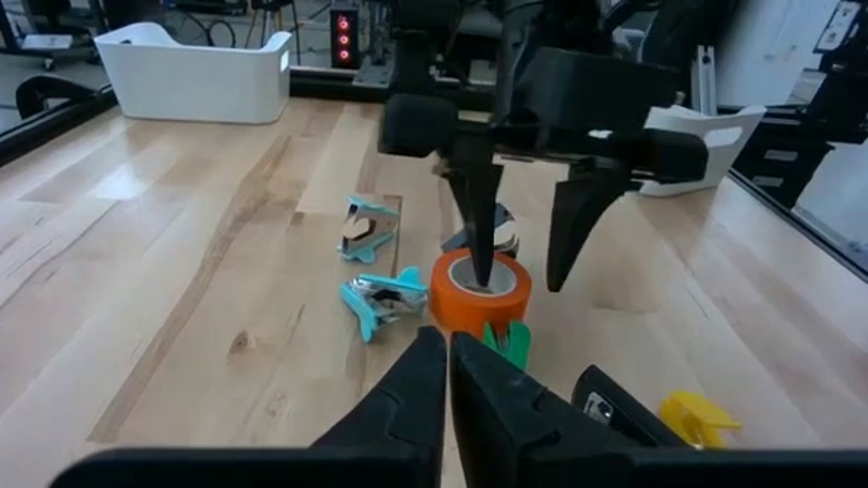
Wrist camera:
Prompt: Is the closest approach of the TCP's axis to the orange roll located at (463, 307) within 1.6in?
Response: No

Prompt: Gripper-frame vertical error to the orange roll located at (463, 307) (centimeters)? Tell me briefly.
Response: Move the gripper 5cm down.

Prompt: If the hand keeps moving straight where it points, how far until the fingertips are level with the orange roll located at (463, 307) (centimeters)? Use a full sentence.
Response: In the pointing direction, the distance still to close between the jaws and the orange roll located at (463, 307) is 13cm.

